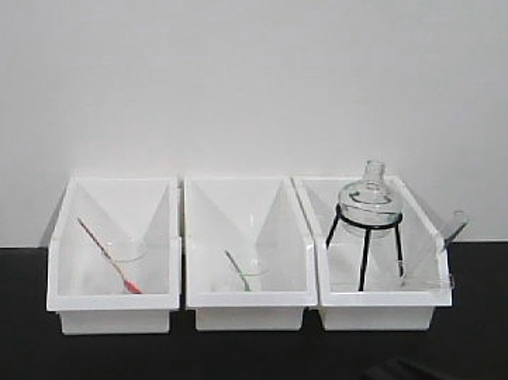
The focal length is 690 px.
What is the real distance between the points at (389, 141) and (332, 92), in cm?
11.0
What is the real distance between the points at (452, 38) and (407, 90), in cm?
8.9
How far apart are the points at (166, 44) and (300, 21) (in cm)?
17.8
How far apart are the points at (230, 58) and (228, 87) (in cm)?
4.1
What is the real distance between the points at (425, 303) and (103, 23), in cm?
53.3
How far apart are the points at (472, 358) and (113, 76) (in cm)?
66.0
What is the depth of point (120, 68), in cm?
92.8
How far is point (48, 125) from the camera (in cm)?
95.5
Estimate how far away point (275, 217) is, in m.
1.008
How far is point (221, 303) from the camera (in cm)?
81.2
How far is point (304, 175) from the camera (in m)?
0.990
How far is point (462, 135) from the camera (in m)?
0.989
